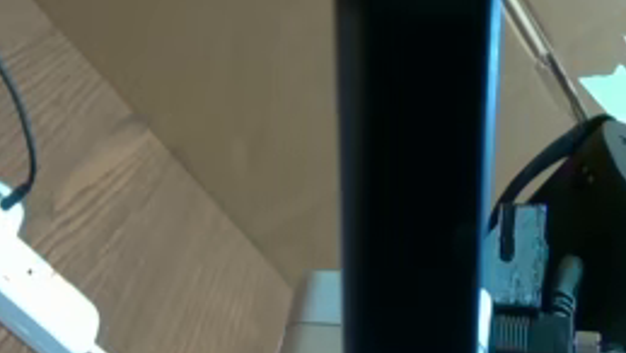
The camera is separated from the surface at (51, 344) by 62.1 cm.
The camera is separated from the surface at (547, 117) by 92.1 cm.
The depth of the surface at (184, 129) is 97.4 cm.
